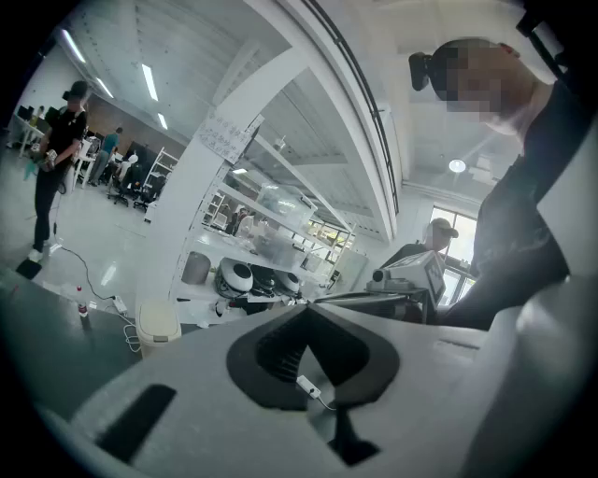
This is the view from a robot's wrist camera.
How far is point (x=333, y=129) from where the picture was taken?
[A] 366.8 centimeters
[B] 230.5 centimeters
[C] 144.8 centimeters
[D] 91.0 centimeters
[C]

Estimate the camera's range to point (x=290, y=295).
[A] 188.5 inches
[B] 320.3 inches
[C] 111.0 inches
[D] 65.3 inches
[D]

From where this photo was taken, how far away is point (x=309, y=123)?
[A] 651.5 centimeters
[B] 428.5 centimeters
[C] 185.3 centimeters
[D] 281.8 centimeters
[C]

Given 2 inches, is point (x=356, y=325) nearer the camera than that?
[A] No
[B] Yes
[A]

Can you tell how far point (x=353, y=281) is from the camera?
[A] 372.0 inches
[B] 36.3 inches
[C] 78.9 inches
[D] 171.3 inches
[D]

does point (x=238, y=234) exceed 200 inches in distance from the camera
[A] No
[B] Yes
[A]

